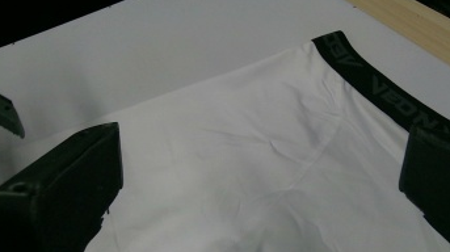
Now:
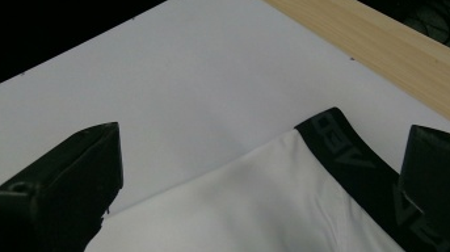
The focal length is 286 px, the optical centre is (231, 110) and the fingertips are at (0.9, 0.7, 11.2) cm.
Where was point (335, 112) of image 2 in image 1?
[339, 33]
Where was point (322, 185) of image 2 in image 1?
[327, 74]
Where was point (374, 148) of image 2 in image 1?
[364, 57]
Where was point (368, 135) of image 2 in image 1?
[360, 51]
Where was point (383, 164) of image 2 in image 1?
[369, 66]
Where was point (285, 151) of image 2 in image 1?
[304, 53]
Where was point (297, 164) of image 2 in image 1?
[311, 62]
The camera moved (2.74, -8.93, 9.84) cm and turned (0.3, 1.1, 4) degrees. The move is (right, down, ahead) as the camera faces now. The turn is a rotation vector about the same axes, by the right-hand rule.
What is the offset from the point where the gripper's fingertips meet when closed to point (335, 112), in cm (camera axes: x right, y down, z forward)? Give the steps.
In image 1: (339, 33)
Lens distortion: small
With the camera's turn undone = (339, 33) rotated by (-0.3, -1.1, -4) degrees = (327, 28)
Parallax in y = 28 - 112 = -84 px
Pixels from centre = 28 - 110 = -82 px
Depth = (focal length * move down - pixels from centre * move ahead) / parallax = (286 * (-8.93) - (-82) * 9.84) / (-84) = (-2553.98 - (-806.88)) / (-84) = -1747.1 / (-84) = 20.8 cm
Right of the camera = (x - centre x) * depth / focal length = (335 - 231) * 20.8 / 286 = 7.6 cm
Down from the camera = (y - centre y) * depth / focal length = (112 - 110) * 20.8 / 286 = 0.1 cm
From the fingertips = (right, down, depth) - fingertips = (7.6, 0.1, 20.8) - (0.9, 0.7, 11.2) = (6.7, -0.6, 9.6) cm
Between the fingers? no
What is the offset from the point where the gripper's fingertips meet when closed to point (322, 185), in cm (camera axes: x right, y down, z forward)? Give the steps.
In image 1: (327, 74)
Lens distortion: small
With the camera's turn undone = (327, 74) rotated by (-0.3, -1.1, -4) degrees = (318, 69)
Parallax in y = 69 - 185 = -116 px
Pixels from centre = 69 - 110 = -41 px
Depth = (focal length * move down - pixels from centre * move ahead) / parallax = (286 * (-8.93) - (-41) * 9.84) / (-116) = (-2553.98 - (-403.44)) / (-116) = -2150.54 / (-116) = 18.5 cm
Right of the camera = (x - centre x) * depth / focal length = (322 - 231) * 18.5 / 286 = 5.9 cm
Down from the camera = (y - centre y) * depth / focal length = (185 - 110) * 18.5 / 286 = 4.9 cm
From the fingertips = (right, down, depth) - fingertips = (5.9, 4.9, 18.5) - (0.9, 0.7, 11.2) = (5.0, 4.2, 7.3) cm
Between the fingers? no
